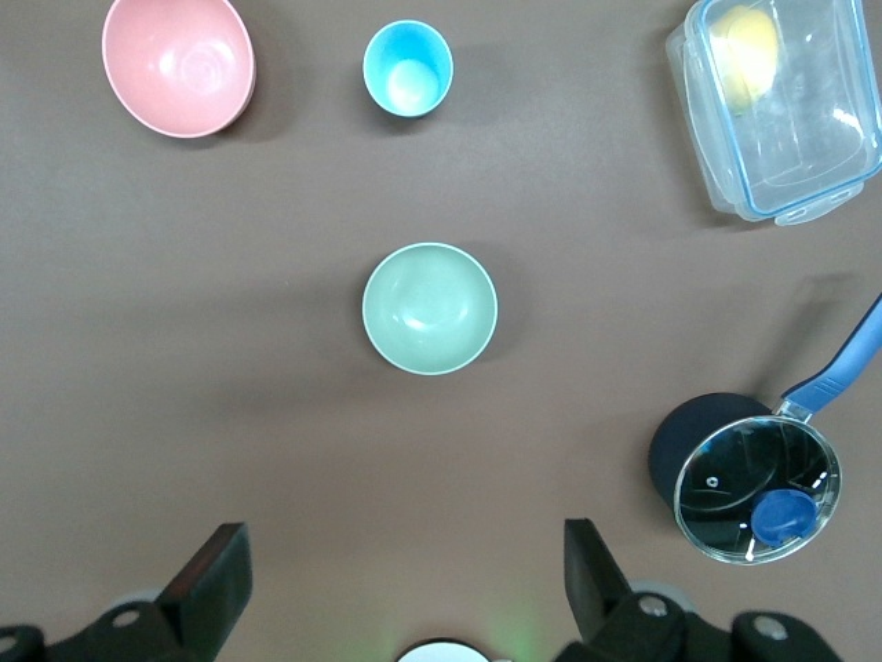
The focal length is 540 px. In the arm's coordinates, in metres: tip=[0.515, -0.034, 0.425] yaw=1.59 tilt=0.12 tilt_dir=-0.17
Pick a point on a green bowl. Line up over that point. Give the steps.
Green bowl: pixel (430, 306)
Spot straight below the gripper: (439, 298)
Error right in the image ≈ -0.009 m
Error up in the image ≈ -0.010 m
Image right, in the arm's axes = (cos(yaw), sin(yaw)) = (cos(1.59), sin(1.59)) = (-0.019, 1.000)
Image up, in the arm's axes = (-sin(yaw), cos(yaw)) = (-1.000, -0.019)
Move = error right * image right + error up * image up = -0.009 * (-0.019, 1.000) + (-0.010) * (-1.000, -0.019) = (0.010, -0.009) m
New position = tip + move = (0.515, -0.034) + (0.010, -0.009) = (0.525, -0.043) m
Distance to move = sqrt(0.010^2 + (-0.009)^2) = 0.013 m
Lined up before the move (within 0.02 m)? 0.013 < 0.02, so yes
